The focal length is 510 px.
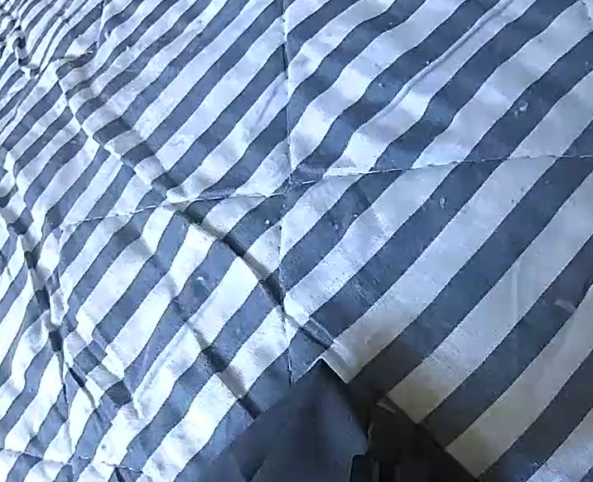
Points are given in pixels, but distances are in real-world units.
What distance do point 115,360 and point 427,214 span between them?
125mm

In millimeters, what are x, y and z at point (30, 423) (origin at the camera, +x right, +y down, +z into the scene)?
(-123, 74, 199)

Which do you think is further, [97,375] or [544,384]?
[97,375]

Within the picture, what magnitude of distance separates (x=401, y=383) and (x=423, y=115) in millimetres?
84

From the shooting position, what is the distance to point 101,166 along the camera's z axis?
0.211 m

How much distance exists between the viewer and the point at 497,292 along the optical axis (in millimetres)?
135

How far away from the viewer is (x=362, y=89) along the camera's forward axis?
16.9 centimetres

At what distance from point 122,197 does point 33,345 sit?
0.076 metres

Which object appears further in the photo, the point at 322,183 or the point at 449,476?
the point at 322,183

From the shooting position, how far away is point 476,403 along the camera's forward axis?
0.129 metres

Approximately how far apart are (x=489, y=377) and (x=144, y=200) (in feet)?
0.463

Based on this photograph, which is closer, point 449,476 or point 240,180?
point 449,476

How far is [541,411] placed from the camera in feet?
0.397

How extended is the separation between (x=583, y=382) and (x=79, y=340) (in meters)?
0.182

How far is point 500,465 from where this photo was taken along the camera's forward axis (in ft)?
0.398

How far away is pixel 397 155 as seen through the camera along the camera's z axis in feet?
0.520

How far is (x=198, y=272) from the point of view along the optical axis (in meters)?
0.177

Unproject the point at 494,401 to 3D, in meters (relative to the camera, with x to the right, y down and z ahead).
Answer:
(0.053, 0.043, 0.127)

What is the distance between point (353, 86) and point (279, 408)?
0.107 metres

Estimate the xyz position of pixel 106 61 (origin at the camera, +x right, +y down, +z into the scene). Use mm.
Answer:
(-95, -91, 233)

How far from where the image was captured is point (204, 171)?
18.8 centimetres
